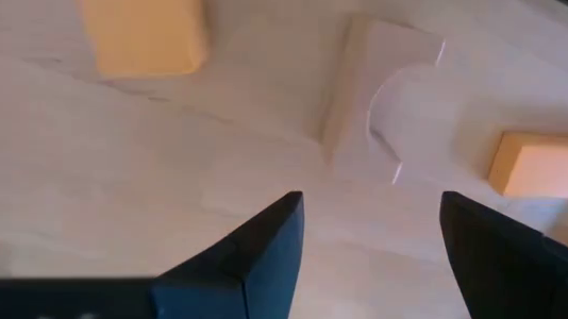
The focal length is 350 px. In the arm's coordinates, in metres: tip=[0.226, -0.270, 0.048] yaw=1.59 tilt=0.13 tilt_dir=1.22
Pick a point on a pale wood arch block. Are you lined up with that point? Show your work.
Pale wood arch block: pixel (361, 96)
Where the gripper would land: (344, 152)
Error right in the image ~ 0.006 m
Error up in the image ~ 0.026 m
Image right, in the arm's axes = (cos(yaw), sin(yaw)) = (cos(1.59), sin(1.59)) = (-0.019, 1.000)
Image up, in the arm's axes = (-sin(yaw), cos(yaw)) = (-1.000, -0.019)
Move = error right * image right + error up * image up = 0.006 * (-0.019, 1.000) + 0.026 * (-1.000, -0.019) = (-0.026, 0.006) m
Target = tip + move = (0.226, -0.270) + (-0.026, 0.006) = (0.200, -0.264) m
Distance to move = sqrt((-0.026)**2 + 0.006**2) = 0.027 m
Lined up (within 0.02 m)? 0.027 >= 0.02, so no
